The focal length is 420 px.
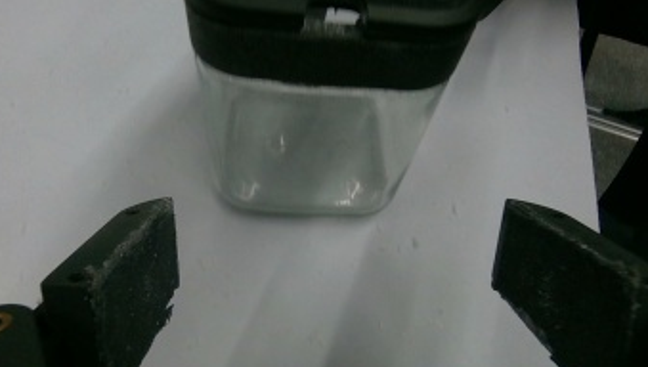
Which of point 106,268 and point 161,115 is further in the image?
point 161,115

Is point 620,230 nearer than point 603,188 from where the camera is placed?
Yes

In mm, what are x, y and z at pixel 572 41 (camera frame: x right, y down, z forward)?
(150, -86, 261)

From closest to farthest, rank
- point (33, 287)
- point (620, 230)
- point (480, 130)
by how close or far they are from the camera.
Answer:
1. point (33, 287)
2. point (480, 130)
3. point (620, 230)

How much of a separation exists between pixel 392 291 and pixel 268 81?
8.6 cm

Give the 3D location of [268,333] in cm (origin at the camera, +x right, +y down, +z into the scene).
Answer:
(-1.8, 4.9, 13.3)

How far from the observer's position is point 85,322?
0.060 metres

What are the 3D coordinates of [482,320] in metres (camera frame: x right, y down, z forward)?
(0.055, 0.048, 0.146)

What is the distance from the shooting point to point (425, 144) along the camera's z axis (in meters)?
0.193

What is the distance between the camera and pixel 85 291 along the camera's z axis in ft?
0.195

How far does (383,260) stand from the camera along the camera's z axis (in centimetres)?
15.5

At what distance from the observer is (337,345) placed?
0.440 ft

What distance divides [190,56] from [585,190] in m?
0.197

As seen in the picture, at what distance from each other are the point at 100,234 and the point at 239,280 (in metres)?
0.072

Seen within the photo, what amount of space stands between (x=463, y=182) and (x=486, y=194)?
1.0 cm

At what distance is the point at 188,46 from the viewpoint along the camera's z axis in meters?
0.214

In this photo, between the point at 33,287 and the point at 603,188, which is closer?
the point at 33,287

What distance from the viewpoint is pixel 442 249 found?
16.1cm

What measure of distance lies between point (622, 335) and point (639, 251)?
10.67 inches

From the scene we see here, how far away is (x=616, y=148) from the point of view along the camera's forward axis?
117.8cm

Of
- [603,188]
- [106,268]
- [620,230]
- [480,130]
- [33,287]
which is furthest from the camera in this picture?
[603,188]

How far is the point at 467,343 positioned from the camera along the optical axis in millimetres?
141

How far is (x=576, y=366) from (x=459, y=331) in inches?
2.78
